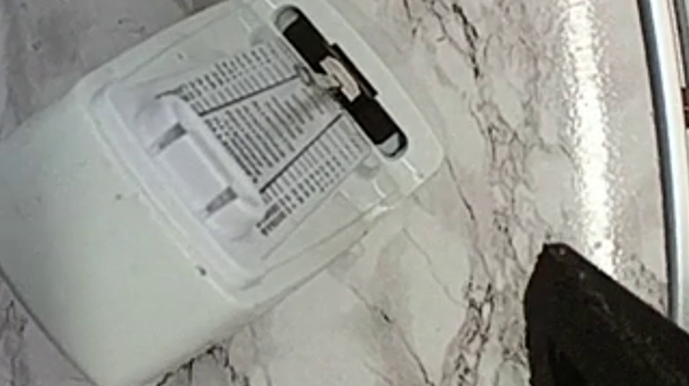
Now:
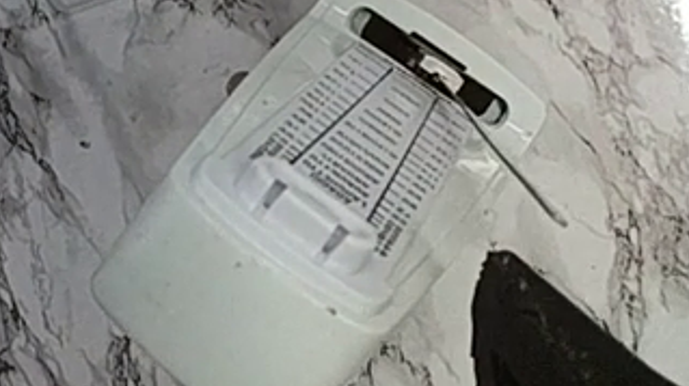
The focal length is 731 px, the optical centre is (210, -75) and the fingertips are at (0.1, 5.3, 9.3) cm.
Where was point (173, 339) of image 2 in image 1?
[30, 257]
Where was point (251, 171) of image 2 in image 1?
[155, 108]
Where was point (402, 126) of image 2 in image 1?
[305, 125]
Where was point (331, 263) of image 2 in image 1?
[212, 223]
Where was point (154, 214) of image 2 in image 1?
[45, 124]
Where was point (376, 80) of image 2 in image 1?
[289, 76]
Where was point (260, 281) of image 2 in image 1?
[136, 219]
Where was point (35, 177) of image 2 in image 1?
out of view
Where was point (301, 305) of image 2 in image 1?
[172, 255]
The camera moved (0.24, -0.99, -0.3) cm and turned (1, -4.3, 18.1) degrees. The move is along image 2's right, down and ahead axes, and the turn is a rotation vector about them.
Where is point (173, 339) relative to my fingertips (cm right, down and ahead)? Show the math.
In image 1: (30, 257)
Lens distortion: too large to triangulate
Depth by eye ≈ 9.1 cm
Right of the camera ≈ -0.5 cm
Down from the camera ≈ 5.8 cm
Offset = (right, down, depth) − fingertips = (-0.5, 5.8, 9.1) − (0.1, 5.3, 9.3) = (-0.6, 0.5, -0.2) cm
Would closing now pinch that exact spot? yes
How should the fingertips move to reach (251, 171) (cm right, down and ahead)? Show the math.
In image 1: (155, 108)
Lens distortion: too large to triangulate
Depth by eye ≈ 9.9 cm
Right of the camera ≈ 0.6 cm
Down from the camera ≈ 3.5 cm
Offset = (right, down, depth) − fingertips = (0.6, 3.5, 9.9) − (0.1, 5.3, 9.3) = (0.5, -1.8, 0.6) cm
Would closing now pinch that exact spot? maybe
